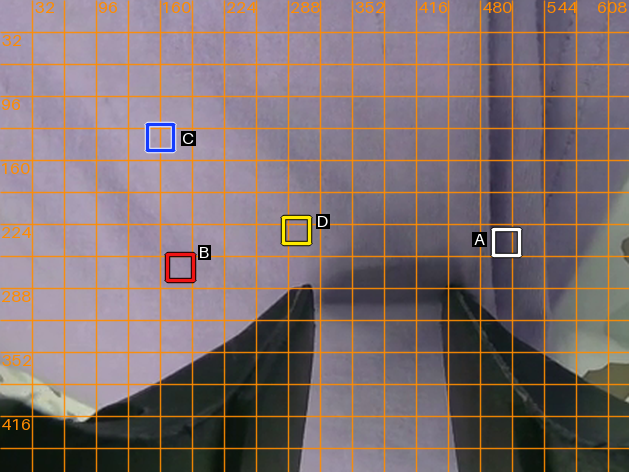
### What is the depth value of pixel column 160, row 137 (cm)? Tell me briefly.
Its depth is about 15.5 cm.

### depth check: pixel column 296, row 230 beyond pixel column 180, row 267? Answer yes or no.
no

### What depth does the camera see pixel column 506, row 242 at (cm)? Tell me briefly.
The camera is 12.8 cm from pixel column 506, row 242.

